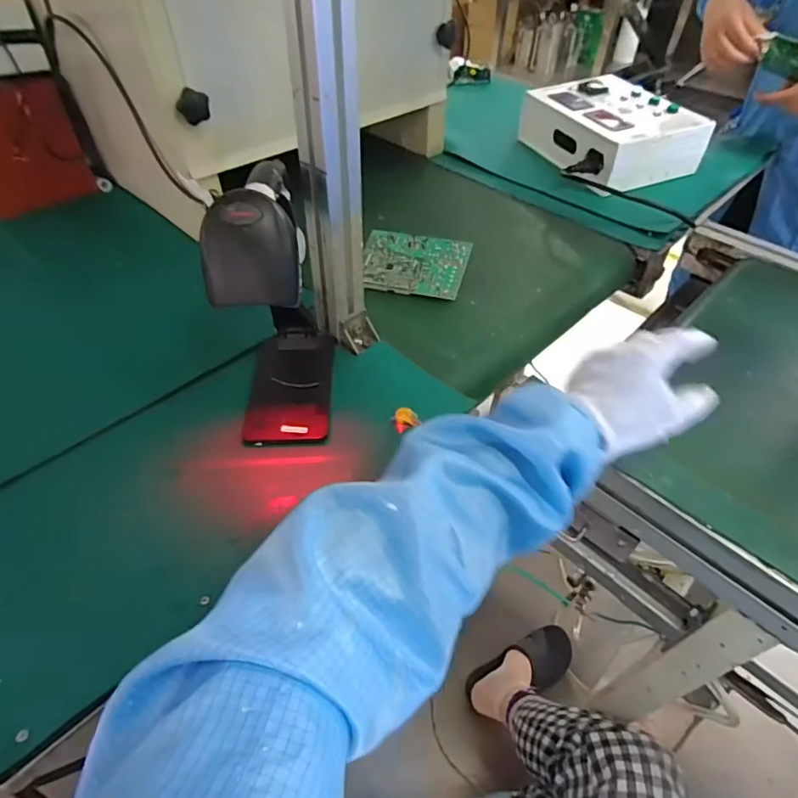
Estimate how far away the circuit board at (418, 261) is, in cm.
64.9
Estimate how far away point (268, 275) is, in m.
0.401
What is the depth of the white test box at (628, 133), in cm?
83.4
